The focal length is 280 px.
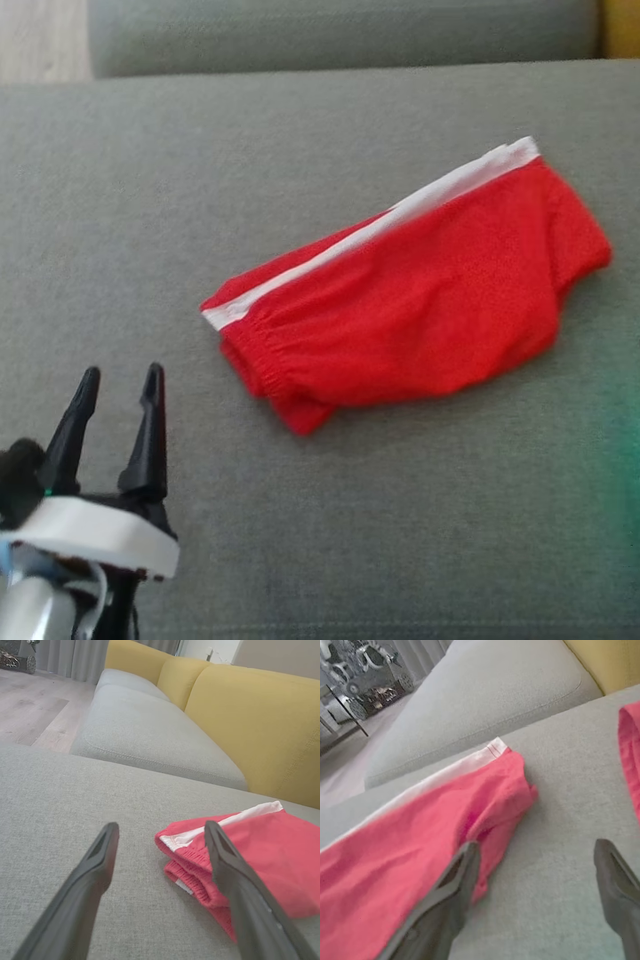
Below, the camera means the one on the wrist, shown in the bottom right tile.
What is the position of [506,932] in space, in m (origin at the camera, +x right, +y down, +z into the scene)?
(0.015, 0.080, 0.165)

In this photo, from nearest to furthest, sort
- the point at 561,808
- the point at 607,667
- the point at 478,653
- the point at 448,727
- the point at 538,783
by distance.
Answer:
1. the point at 561,808
2. the point at 538,783
3. the point at 607,667
4. the point at 448,727
5. the point at 478,653

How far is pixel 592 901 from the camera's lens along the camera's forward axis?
151mm

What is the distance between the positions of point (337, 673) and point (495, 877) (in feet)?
12.665

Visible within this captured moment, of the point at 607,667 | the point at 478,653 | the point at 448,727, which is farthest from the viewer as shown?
the point at 478,653

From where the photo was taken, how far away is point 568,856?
0.180 m

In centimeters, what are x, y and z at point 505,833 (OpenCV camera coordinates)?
(1.8, 2.5, 21.0)

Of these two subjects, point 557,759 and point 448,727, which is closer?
point 557,759

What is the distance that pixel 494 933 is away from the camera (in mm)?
168

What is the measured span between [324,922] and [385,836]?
88 millimetres

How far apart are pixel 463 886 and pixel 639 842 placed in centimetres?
12.8

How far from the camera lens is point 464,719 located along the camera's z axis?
24.14 inches

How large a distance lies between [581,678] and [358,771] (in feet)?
5.684

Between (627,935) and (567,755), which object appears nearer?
(627,935)

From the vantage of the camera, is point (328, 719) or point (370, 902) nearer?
point (370, 902)

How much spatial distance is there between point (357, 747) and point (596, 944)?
2.610 meters

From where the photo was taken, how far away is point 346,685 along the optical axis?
128.78 inches

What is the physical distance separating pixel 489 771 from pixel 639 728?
14.4 cm

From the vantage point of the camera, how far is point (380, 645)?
3.248 m

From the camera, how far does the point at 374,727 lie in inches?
110.79

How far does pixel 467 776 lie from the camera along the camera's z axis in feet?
0.966

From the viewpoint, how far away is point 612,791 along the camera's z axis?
203 millimetres

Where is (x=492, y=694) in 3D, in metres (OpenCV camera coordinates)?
(0.029, -0.223, 0.626)
